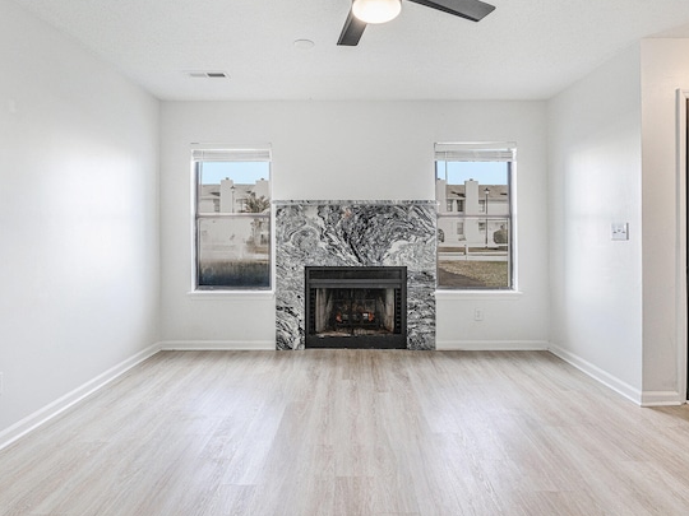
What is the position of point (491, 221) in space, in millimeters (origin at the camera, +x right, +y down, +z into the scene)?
(1598, -402, 4901)

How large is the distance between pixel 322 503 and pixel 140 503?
81 cm

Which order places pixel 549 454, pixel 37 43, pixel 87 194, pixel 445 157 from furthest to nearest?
pixel 445 157 > pixel 87 194 > pixel 37 43 > pixel 549 454

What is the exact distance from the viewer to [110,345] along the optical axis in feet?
12.5

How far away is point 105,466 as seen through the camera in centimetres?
237

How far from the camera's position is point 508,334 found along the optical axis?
15.7ft

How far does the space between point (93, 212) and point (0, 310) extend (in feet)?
3.76

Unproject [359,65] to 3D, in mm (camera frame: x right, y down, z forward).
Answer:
(123, -1597, 3735)

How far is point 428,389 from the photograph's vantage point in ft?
11.7

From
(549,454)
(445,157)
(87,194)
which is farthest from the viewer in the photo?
(445,157)

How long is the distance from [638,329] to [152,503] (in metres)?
3.30

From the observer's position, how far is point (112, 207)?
383cm

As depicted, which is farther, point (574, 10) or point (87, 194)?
point (87, 194)

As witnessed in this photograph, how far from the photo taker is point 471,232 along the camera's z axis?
4911 millimetres

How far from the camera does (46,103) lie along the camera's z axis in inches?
118

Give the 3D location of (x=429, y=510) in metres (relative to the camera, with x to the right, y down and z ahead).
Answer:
(0.37, 1.09, 1.97)

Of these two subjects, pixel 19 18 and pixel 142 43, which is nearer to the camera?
pixel 19 18

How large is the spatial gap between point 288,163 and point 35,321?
2.73 m

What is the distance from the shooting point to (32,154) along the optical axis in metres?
2.85

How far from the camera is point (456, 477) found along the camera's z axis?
7.35ft

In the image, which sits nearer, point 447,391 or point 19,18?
point 19,18

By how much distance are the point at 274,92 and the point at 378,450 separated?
343 centimetres

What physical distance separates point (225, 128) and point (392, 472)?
12.5 feet
